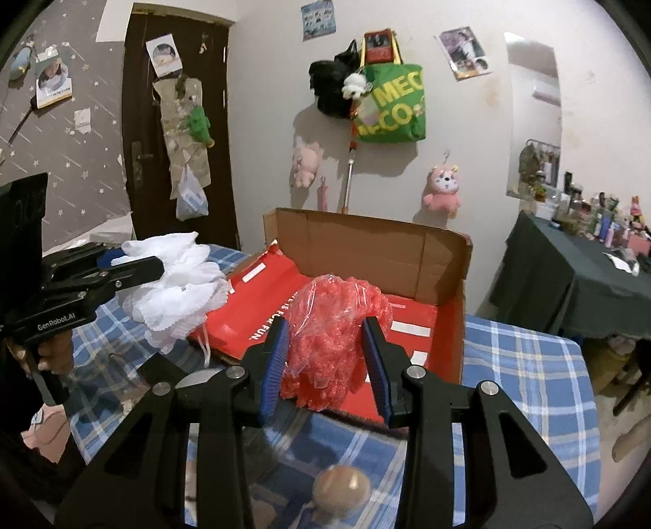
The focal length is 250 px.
* **farther from camera (the spot at (409, 169) vs the spot at (451, 141)):** spot at (409, 169)
* **the spot at (425, 275) distance to camera (cm):** 39.4
* **the spot at (451, 141) to the spot at (319, 81) straight line (cm):** 68.2
* **the spot at (509, 186) to the spot at (409, 169) dist (cm):** 53.4
* **more distant of the spot at (228, 60) / the spot at (509, 186):** spot at (228, 60)
* **the spot at (319, 81) depth estimate (cm):** 94.1
